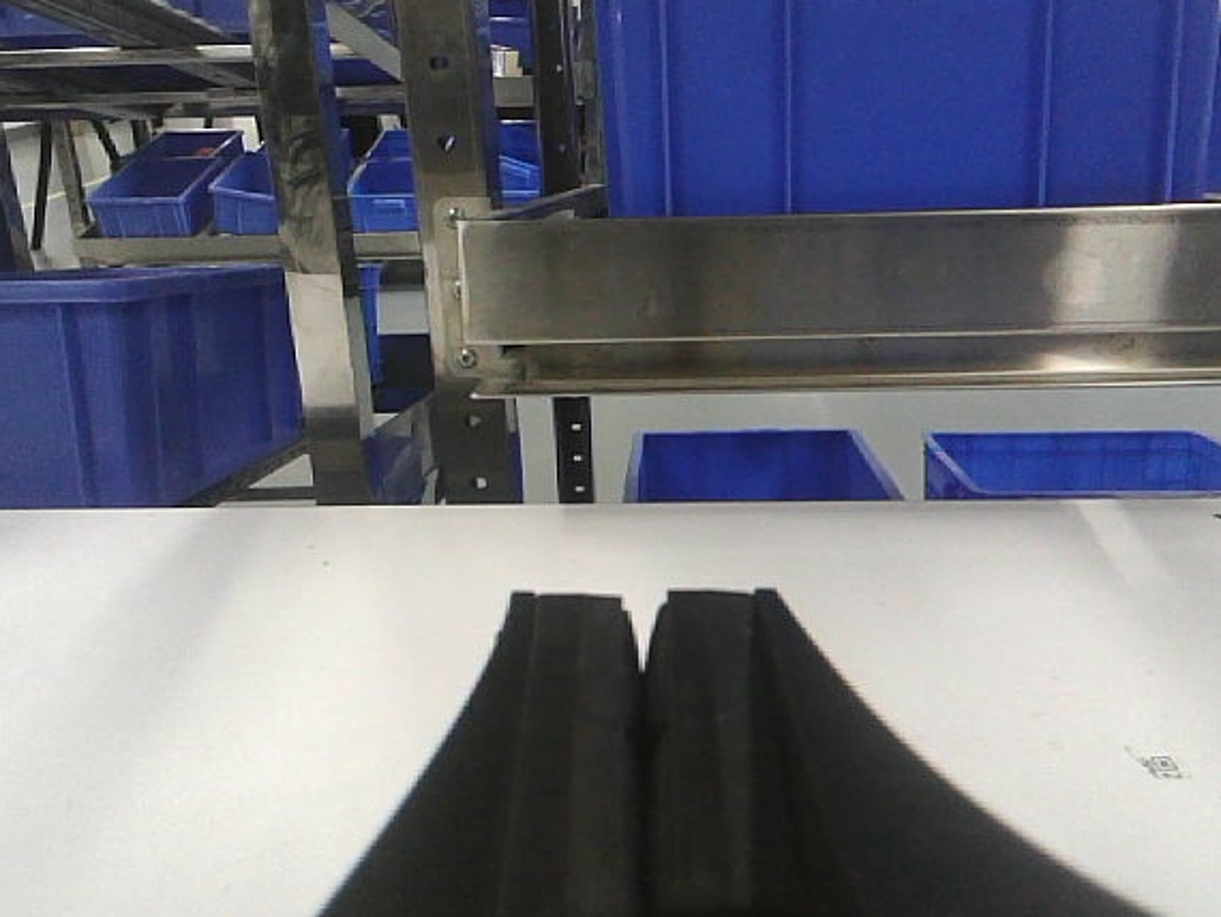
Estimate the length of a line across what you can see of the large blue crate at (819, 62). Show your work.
Physical size ≈ 33.0 cm
Opposite edges: (603, 68), (1216, 52)
Size in pixels = √((1216 - 603)² + (68 - 52)²) = 613 px
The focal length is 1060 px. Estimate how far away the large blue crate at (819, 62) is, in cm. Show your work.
Distance from the camera = focal length × physical size / size in pixels = 1060 × 33.0 / 613 = 57.1 cm
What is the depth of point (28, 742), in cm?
44.4
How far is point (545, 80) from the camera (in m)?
1.275
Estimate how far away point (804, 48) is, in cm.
57.3
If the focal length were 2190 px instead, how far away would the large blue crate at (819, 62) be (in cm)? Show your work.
Distance from the camera = focal length × physical size / size in pixels = 2190 × 33.0 / 613 = 117.9 cm
